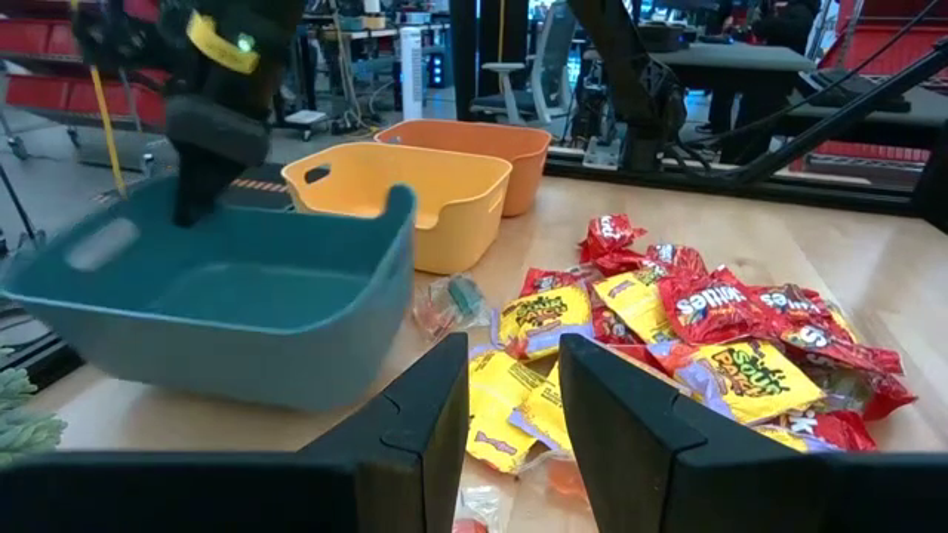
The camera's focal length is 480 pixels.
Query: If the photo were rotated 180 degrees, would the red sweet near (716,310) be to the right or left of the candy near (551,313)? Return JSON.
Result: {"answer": "left"}
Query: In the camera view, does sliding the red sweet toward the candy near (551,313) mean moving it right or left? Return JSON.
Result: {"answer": "left"}
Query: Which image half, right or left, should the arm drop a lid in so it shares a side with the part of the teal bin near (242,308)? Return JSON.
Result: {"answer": "left"}
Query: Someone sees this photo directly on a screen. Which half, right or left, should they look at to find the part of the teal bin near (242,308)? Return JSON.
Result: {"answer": "left"}
